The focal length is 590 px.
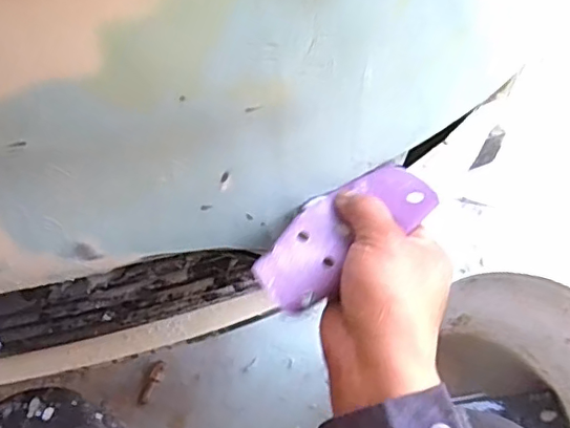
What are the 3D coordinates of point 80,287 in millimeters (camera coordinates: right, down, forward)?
(-151, 54, 430)

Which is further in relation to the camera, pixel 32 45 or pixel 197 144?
pixel 197 144

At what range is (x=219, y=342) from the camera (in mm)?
845

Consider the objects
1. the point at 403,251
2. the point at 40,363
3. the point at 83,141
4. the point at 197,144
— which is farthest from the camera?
the point at 40,363

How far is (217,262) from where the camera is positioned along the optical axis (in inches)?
18.31

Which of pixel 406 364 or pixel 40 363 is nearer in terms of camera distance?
pixel 406 364

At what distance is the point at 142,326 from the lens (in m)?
0.519

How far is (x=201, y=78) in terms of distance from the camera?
281mm

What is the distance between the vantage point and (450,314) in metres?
0.728

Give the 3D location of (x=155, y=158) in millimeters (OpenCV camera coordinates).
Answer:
(-72, -31, 324)

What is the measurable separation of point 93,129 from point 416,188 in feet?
0.776

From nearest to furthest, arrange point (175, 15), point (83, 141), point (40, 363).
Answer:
point (175, 15) < point (83, 141) < point (40, 363)

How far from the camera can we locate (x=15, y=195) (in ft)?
1.036

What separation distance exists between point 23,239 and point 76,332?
157 mm

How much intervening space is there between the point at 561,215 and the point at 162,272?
0.713 m

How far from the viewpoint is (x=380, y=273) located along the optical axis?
356mm

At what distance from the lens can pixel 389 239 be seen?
368mm

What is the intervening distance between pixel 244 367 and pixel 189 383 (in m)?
0.078

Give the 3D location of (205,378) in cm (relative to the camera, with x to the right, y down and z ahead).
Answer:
(-11.2, 22.7, 82.9)

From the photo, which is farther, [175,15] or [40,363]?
[40,363]

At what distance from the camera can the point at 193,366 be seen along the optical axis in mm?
834

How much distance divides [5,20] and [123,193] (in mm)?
133

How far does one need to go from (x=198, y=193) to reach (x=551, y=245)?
714 mm
